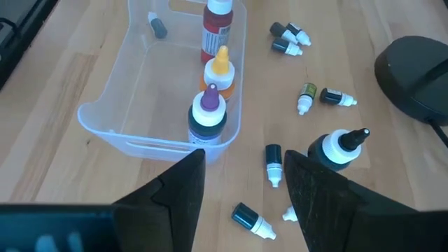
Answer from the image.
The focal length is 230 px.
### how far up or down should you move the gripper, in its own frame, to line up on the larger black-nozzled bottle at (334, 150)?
1.1 inches down.

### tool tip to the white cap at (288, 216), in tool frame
2.3 inches right, then 4.6 inches down, then 3.7 inches forward.

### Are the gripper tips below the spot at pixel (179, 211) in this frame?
No.

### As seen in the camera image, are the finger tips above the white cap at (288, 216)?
Yes.

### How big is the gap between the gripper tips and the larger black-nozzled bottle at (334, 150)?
4.5 inches.

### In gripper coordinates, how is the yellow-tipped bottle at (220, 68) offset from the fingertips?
0.5 inches left, then 1.3 inches up, then 4.1 inches forward.

